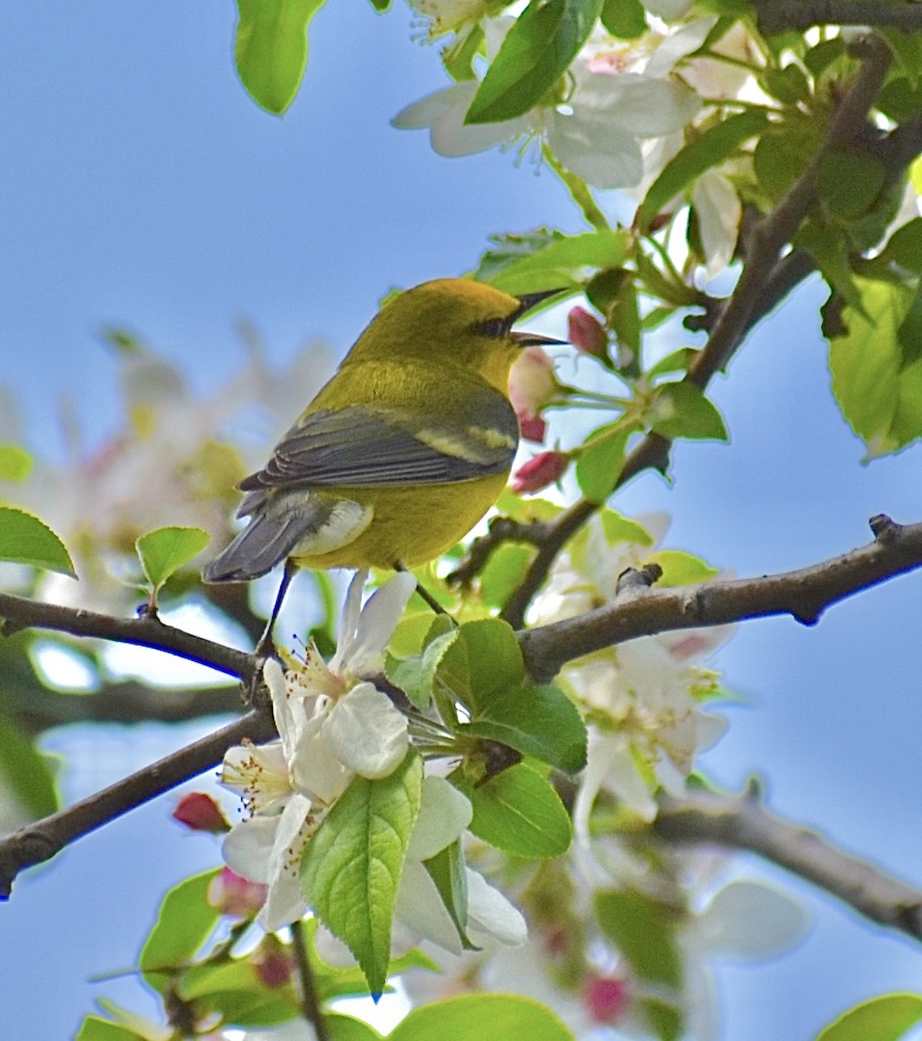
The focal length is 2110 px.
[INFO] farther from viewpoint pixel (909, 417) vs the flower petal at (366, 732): Pixel (909, 417)
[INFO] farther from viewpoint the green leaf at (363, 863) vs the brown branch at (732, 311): The brown branch
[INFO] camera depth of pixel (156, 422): 64 cm
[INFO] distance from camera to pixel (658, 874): 63 cm
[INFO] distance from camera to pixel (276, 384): 64 cm
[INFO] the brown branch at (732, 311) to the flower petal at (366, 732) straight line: 19 cm
